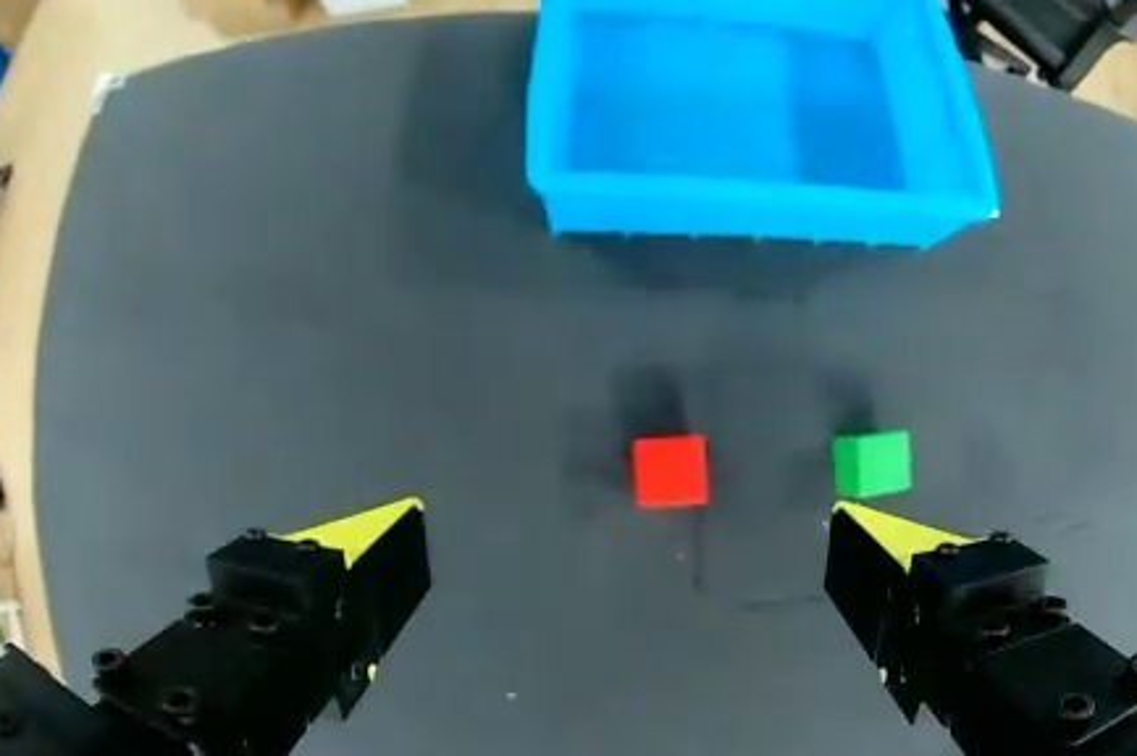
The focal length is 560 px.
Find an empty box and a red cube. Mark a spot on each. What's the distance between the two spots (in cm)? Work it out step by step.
Empty box: pixel (754, 119), depth ≈ 30.6 cm
Red cube: pixel (670, 471), depth ≈ 23.4 cm
Offset across the image ≈ 19.0 cm
Depth offset = 30.6 - 23.4 = 7.2 cm
Straight-line distance = √(offset across the image² + depth offset²) = √(19.0² + 7.2²) = 20.3 cm
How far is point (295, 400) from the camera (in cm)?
25.0
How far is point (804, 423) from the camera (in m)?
0.272
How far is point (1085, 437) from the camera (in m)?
0.281
